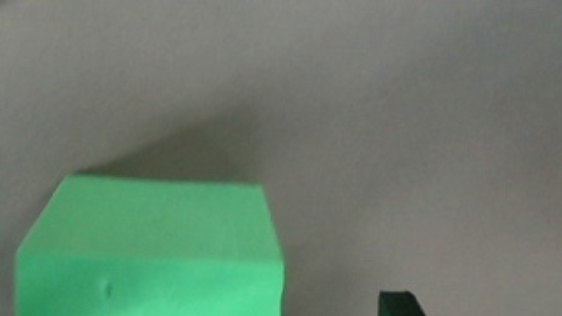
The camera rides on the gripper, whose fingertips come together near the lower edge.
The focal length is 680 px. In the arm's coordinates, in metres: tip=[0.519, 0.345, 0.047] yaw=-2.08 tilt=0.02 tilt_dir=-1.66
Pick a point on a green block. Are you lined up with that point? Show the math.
Green block: at (146, 280)
Going straight down, the gripper lands at: (178, 306)
Error right in the picture: about -0.007 m
Error up in the picture: about 0.010 m
Picture right, in the arm's axes = (cos(yaw), sin(yaw)) = (cos(-2.08), sin(-2.08)) = (-0.487, -0.873)
Picture up, in the arm's axes = (-sin(yaw), cos(yaw)) = (0.873, -0.487)
Move = error right * picture right + error up * picture up = -0.007 * (-0.487, -0.873) + 0.010 * (0.873, -0.487) = (0.012, 0.001) m
Goal = tip + move = (0.519, 0.345) + (0.012, 0.001) = (0.531, 0.346) m
Distance to move = sqrt(0.012^2 + 0.001^2) = 0.012 m
Lined up (within 0.02 m)? 0.012 < 0.02, so yes
